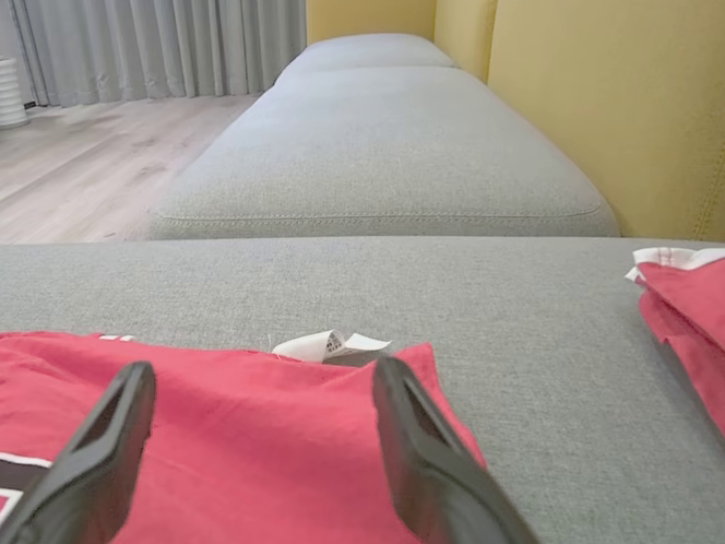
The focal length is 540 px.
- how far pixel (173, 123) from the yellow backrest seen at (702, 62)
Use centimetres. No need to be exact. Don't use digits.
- two hundred sixty-four centimetres
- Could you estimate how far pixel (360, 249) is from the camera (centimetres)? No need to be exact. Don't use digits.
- forty-two centimetres
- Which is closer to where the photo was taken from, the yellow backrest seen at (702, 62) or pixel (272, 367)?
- pixel (272, 367)
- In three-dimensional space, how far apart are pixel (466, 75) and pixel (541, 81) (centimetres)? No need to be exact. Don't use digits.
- thirty-three centimetres
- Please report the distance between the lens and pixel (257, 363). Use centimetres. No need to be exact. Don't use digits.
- twenty-four centimetres
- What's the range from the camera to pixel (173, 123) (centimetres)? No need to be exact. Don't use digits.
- two hundred seventy-nine centimetres
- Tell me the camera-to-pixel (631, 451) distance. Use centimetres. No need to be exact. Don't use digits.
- twenty-three centimetres
